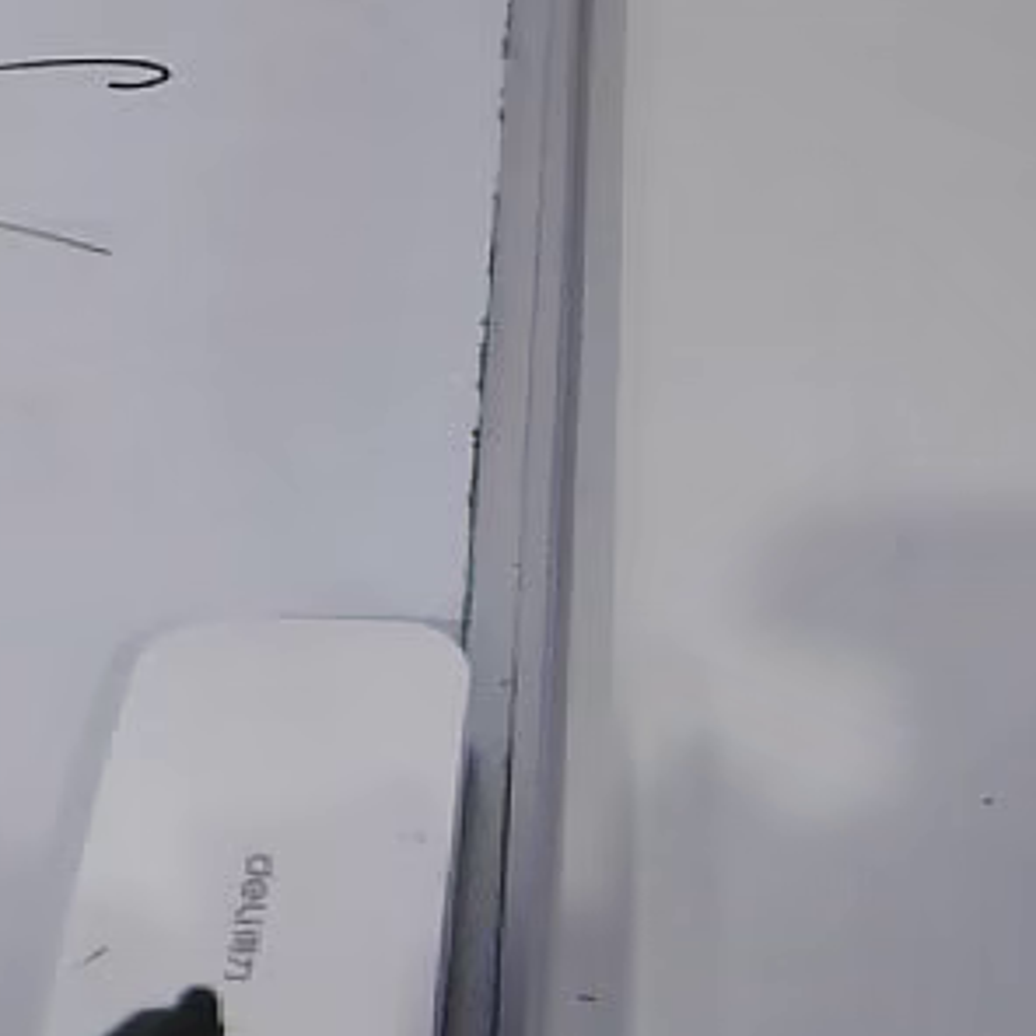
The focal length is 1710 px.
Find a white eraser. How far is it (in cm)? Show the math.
Position in the image: (278, 796)
Opposite edges: (62, 967), (438, 1001)
Size in pixels = sqrt((438 - 62)**2 + (1001 - 967)**2) = 378 px
Physical size ~ 6.0 cm
Depth = focal length * physical size / size in pixels = 1710 * 6.0 / 378 = 27.1 cm
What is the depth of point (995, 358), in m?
0.402
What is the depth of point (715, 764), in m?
0.344
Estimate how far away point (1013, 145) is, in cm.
44.0
